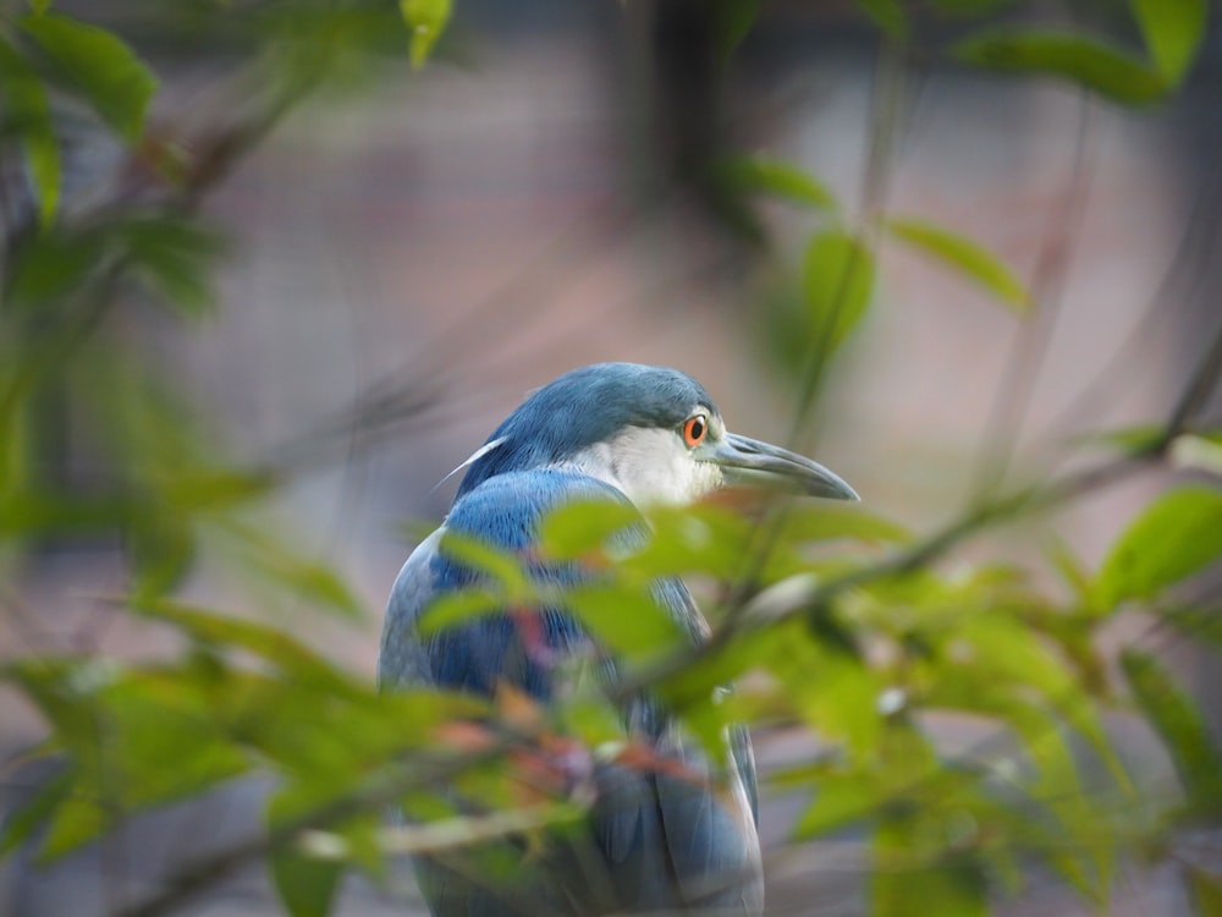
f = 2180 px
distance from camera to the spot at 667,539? ~698 millimeters
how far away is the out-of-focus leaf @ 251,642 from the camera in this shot ~716 millimeters
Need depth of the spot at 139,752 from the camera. ~734 millimeters
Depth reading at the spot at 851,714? ~742 millimeters
